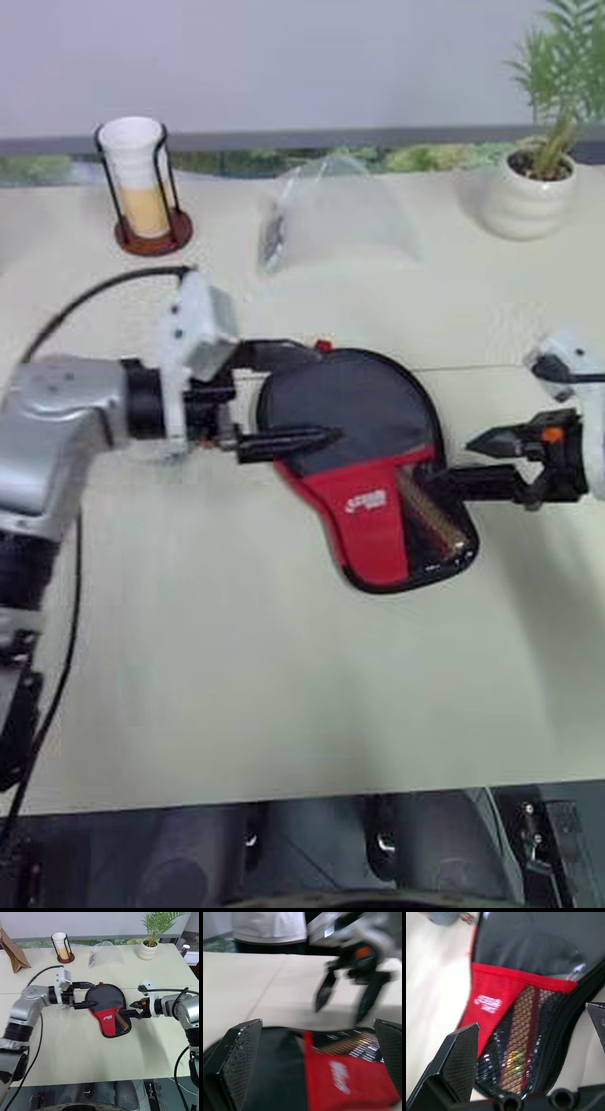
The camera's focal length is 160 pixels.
the table tennis paddle seen at x=518, y=1036 distance from viewpoint (m):
0.14
lens-to-pixel x=413, y=1022 distance (m):
0.25
pixel x=496, y=1084 ↔ the table tennis paddle seen at x=518, y=1036 distance (m):
0.04
pixel x=550, y=998 distance to camera (m):
0.13
range to pixel x=484, y=1089 (m):
0.14
